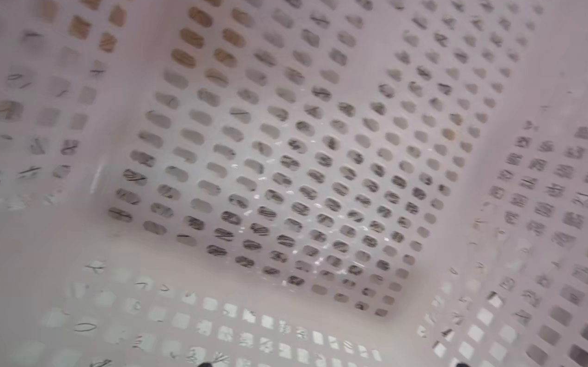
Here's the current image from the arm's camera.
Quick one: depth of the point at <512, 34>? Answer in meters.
0.179 m
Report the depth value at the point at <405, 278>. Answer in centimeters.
19.7 cm
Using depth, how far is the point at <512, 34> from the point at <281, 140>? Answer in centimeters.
15.5 cm
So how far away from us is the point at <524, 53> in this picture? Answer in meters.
0.182 m
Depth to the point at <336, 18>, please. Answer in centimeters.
16.4 cm
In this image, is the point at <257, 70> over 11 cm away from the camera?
Yes
